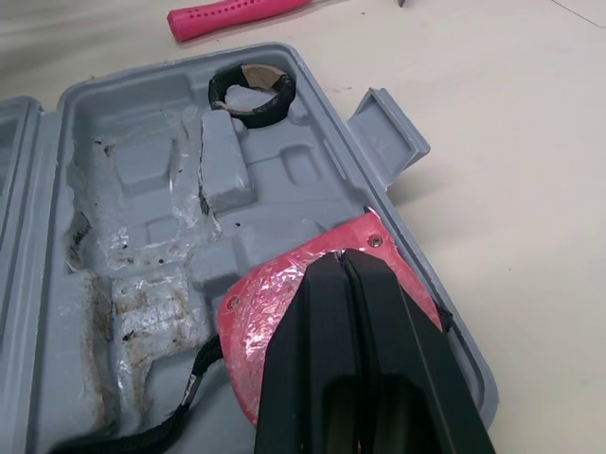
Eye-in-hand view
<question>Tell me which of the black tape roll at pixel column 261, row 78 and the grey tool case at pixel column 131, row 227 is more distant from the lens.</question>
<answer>the black tape roll</answer>
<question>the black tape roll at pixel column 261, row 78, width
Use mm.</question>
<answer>44 mm</answer>
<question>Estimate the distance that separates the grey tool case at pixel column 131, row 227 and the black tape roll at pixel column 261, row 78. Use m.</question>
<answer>0.105 m</answer>
